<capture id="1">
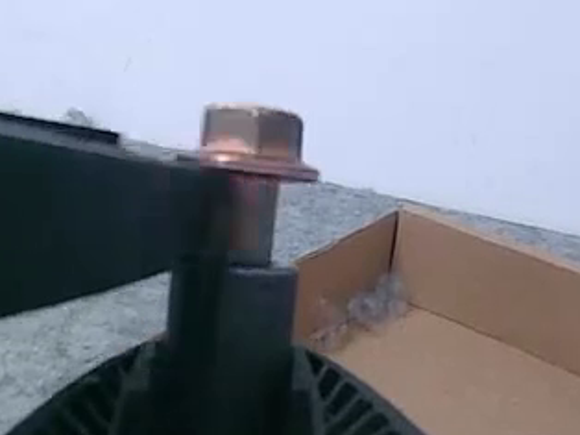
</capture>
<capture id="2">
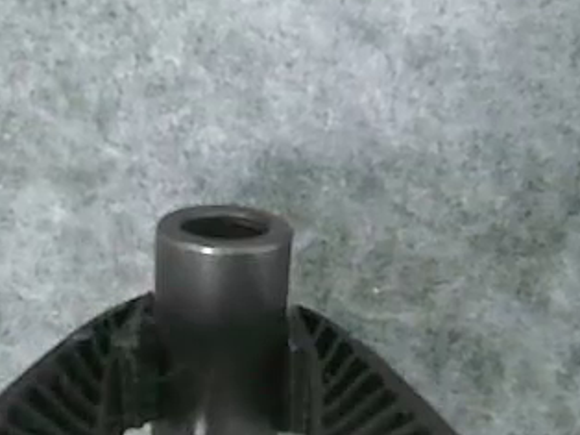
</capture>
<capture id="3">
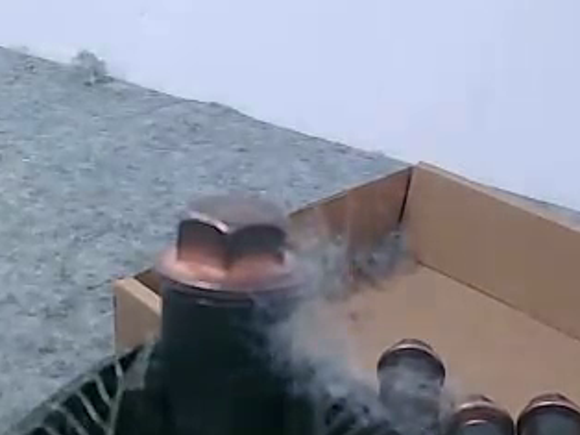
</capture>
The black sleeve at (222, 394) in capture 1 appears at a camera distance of 0.12 metres.
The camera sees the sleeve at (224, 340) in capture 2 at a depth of 0.12 metres.
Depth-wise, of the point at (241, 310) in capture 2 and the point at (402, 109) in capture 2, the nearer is the point at (241, 310) in capture 2.
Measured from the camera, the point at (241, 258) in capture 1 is 0.12 metres away.
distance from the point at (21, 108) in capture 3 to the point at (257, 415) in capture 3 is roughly 0.44 metres
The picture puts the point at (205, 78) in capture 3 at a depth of 0.55 metres.
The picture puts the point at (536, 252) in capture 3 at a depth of 0.35 metres.
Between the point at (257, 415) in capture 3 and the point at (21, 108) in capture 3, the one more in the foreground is the point at (257, 415) in capture 3.
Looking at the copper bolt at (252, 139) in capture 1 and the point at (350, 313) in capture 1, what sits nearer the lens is the copper bolt at (252, 139) in capture 1.
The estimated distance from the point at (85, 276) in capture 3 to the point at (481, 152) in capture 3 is 0.25 metres.
